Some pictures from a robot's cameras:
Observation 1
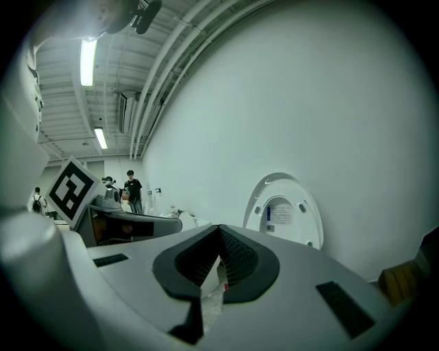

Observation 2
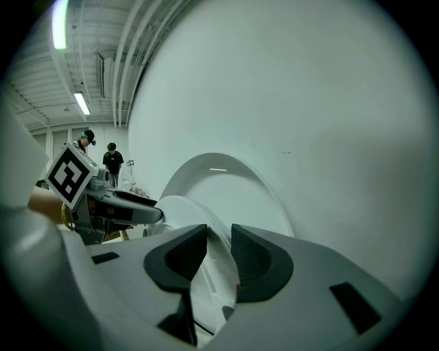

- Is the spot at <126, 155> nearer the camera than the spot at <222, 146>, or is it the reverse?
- The spot at <222, 146>.
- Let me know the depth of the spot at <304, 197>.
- Around 15.6cm.
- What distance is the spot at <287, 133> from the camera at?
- Around 16.6cm.
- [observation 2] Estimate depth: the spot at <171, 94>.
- Around 45.2cm.
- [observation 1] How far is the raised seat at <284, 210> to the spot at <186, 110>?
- Around 149.8cm.
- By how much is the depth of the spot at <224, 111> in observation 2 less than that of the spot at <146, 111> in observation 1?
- 129.7cm.
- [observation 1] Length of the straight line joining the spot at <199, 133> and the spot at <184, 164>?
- Around 47.4cm.
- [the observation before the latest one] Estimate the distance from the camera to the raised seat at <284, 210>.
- Around 49.2cm.
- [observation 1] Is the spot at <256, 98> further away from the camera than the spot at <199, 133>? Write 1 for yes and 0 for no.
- 0
